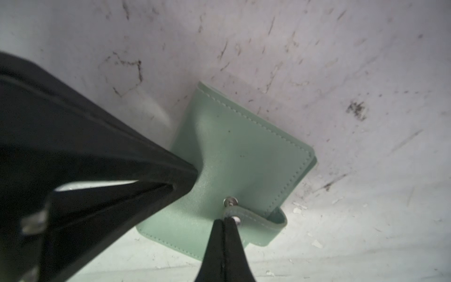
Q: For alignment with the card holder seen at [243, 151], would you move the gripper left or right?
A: Looks like right.
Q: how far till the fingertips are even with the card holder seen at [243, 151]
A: Close to 0.013 m.
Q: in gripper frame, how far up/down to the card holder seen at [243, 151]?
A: The gripper should go 0.043 m up.
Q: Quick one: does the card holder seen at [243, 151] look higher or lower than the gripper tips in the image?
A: The card holder seen at [243, 151] is higher in the image.
